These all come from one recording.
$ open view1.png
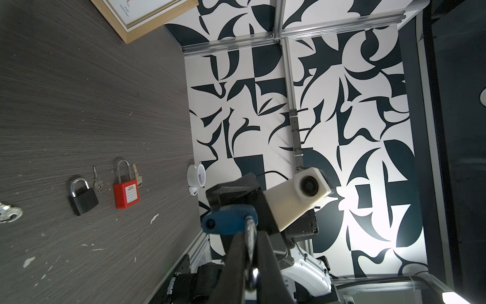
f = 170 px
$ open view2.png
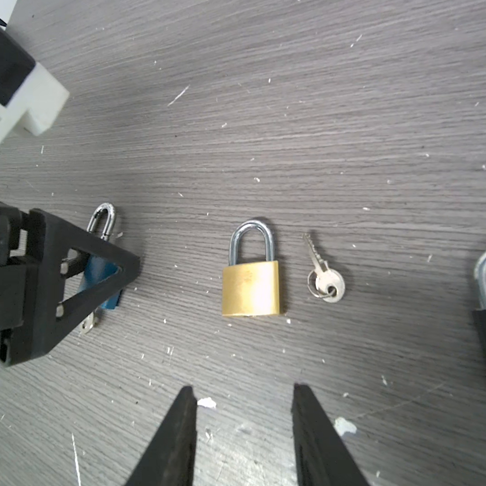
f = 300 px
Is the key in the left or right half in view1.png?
left
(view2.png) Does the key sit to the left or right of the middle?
right
